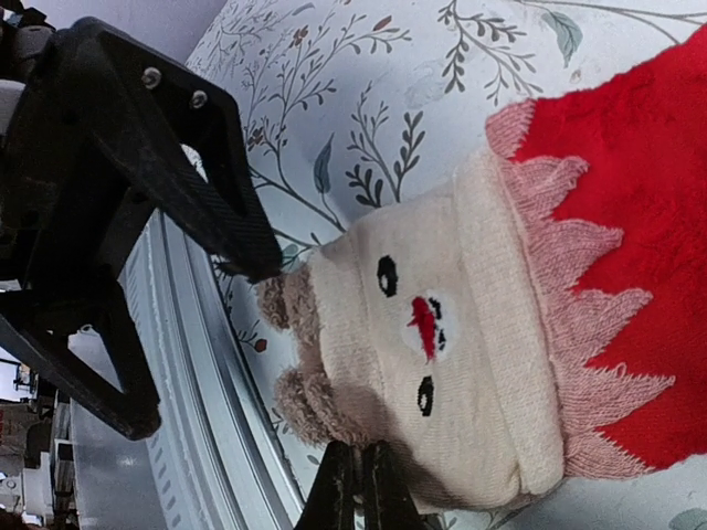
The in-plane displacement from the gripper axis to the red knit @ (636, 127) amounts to 6.0 centimeters right and 8.7 centimeters up.
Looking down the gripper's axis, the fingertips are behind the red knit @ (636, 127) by 0.6 centimeters.
